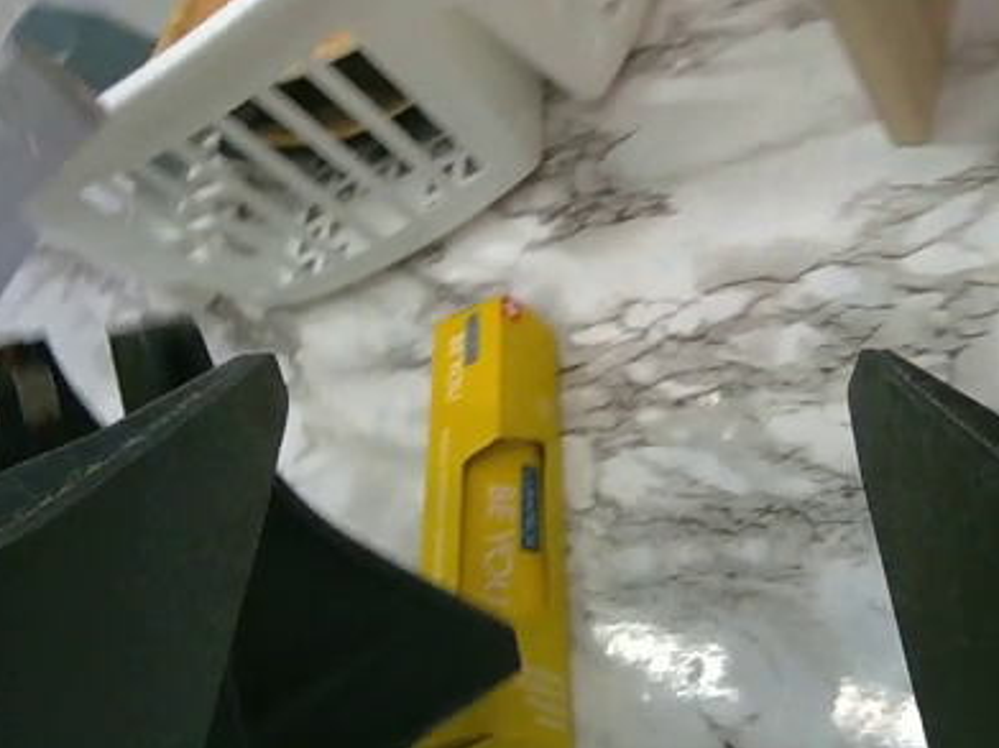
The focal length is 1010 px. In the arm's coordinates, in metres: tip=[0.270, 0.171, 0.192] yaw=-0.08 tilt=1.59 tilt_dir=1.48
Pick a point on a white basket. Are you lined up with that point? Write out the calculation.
White basket: pixel (177, 197)
Spot straight below the gripper: (922, 703)
Gap right in the picture ≈ -0.238 m
Gap up in the picture ≈ 0.214 m
Picture right, in the arm's axes = (cos(yaw), sin(yaw)) = (cos(-0.08), sin(-0.08)) = (0.997, -0.080)
Picture up, in the arm's axes = (-sin(yaw), cos(yaw)) = (0.080, 0.997)
Move = gap right × picture right + gap up × picture up = -0.238 × (0.997, -0.080) + 0.214 × (0.080, 0.997) = (-0.220, 0.232) m
Goal = tip + move = (0.270, 0.171) + (-0.220, 0.232) = (0.050, 0.403) m
Distance to move = √((-0.220)² + 0.232²) = 0.320 m
Lined up (within 0.02 m)? 0.320 ≥ 0.02, so no
